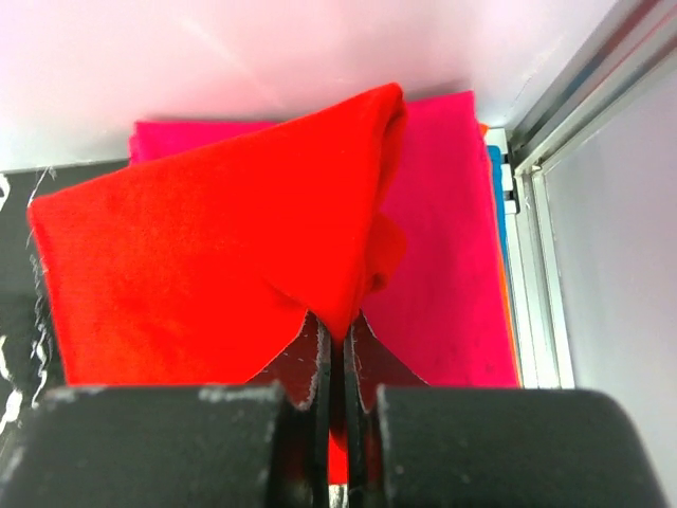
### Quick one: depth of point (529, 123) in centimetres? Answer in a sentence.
The distance between the lens and point (529, 123) is 30.2 cm.

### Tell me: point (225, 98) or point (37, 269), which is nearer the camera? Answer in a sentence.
For point (225, 98) versus point (37, 269), closer to the camera is point (225, 98).

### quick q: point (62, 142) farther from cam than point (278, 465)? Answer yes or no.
yes

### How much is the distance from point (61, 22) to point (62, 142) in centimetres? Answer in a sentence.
Measured point to point, point (61, 22) and point (62, 142) are 14.2 cm apart.

